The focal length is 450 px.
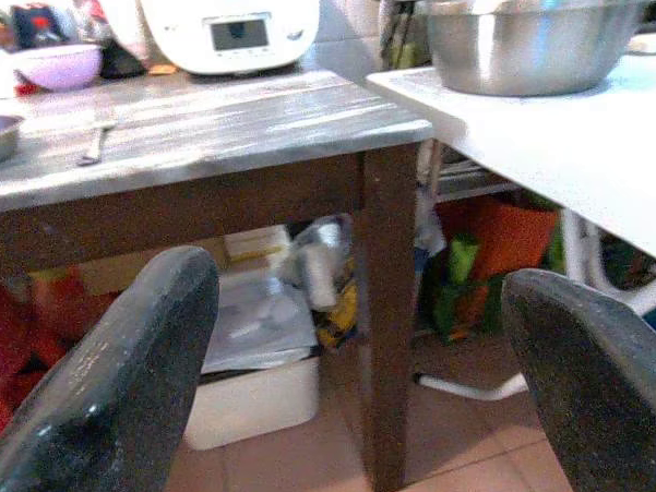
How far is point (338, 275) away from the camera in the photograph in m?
0.998

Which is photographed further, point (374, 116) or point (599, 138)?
point (374, 116)

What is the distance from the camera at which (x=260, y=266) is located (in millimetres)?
1028

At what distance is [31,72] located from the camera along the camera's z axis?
762 mm

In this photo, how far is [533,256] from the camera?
102.6cm

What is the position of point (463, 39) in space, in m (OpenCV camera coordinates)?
(0.163, -0.249, 0.530)

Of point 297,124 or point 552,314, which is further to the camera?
point 297,124

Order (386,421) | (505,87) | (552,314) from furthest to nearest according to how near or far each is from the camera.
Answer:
(386,421)
(505,87)
(552,314)

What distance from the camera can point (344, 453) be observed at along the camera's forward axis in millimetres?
935

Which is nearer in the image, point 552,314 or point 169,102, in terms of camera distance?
point 552,314

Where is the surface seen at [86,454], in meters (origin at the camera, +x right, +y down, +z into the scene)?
(-0.030, 0.026, 0.055)

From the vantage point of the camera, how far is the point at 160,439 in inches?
2.82

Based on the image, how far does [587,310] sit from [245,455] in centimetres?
100.3

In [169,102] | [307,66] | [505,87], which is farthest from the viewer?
[307,66]

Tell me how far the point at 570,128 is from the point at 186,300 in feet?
1.454

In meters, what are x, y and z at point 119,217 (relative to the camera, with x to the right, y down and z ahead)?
(-0.203, -0.028, 0.430)

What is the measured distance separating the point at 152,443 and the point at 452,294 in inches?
40.06

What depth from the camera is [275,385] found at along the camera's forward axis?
91.4cm

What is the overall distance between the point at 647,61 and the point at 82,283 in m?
1.126

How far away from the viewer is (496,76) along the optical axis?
0.532 m

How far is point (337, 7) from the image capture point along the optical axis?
1.035 m

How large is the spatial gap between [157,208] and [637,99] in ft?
1.747

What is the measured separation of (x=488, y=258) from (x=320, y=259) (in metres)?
0.388
